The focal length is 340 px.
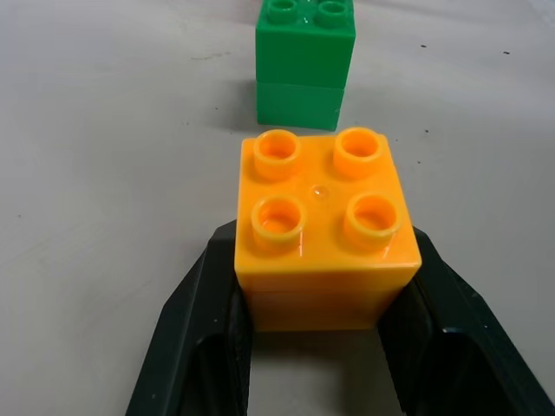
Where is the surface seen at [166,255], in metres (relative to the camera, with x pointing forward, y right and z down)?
(0.097, -0.032, 0.013)

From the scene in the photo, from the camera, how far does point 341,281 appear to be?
0.216 ft

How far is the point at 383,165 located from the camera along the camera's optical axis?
0.249 ft

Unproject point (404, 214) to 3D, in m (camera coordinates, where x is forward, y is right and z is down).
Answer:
(0.069, 0.026, 0.001)

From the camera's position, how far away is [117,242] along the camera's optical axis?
0.101 m

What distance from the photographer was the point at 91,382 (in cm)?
7.8

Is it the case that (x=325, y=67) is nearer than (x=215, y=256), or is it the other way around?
(x=215, y=256)

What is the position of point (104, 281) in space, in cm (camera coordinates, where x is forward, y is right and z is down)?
(9.4, -4.8, 2.0)

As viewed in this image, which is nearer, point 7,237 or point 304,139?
point 304,139

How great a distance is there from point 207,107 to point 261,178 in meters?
0.082

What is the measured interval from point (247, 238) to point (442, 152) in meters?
0.095

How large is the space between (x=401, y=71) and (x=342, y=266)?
0.132 metres

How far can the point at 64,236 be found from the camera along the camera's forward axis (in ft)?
0.338

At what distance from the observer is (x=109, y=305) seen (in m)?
0.089

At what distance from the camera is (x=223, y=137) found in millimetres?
133

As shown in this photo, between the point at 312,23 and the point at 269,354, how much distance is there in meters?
0.098

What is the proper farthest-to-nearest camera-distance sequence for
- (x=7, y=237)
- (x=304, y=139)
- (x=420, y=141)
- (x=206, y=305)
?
1. (x=420, y=141)
2. (x=7, y=237)
3. (x=304, y=139)
4. (x=206, y=305)

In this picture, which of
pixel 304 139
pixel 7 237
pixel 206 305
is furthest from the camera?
pixel 7 237

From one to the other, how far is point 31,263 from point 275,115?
3.73 inches

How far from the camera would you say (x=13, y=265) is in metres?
0.097

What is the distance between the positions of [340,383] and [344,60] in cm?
9.5

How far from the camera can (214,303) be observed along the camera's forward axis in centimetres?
6.2

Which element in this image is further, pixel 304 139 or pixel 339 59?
pixel 339 59
